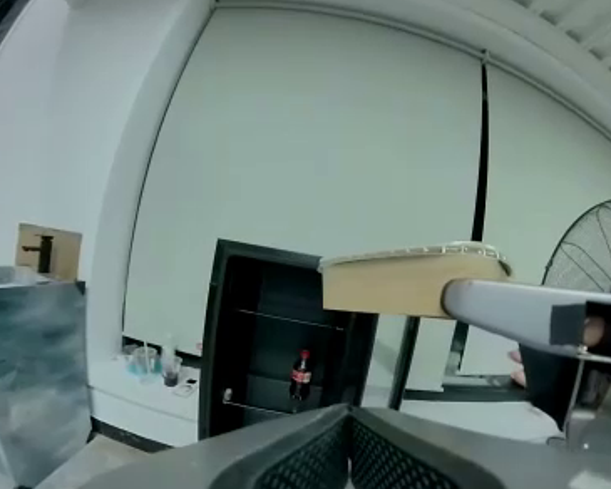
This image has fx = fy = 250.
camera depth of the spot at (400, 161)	120.1 cm
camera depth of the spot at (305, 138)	123.9 cm
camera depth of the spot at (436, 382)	106.7 cm
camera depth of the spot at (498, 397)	114.3 cm
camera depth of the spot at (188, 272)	119.4 cm
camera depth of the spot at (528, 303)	9.9 cm
